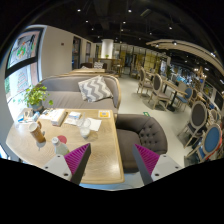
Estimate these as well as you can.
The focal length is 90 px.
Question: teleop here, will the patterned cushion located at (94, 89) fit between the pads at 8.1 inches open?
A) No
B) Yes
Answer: A) No

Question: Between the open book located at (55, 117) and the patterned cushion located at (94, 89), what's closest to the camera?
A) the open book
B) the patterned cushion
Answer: A) the open book

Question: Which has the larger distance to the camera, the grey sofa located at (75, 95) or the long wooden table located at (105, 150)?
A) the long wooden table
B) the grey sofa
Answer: B) the grey sofa

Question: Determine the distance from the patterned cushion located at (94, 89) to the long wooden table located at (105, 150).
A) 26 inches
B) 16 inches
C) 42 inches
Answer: C) 42 inches

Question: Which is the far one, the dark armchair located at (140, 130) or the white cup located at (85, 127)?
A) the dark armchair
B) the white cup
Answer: A) the dark armchair

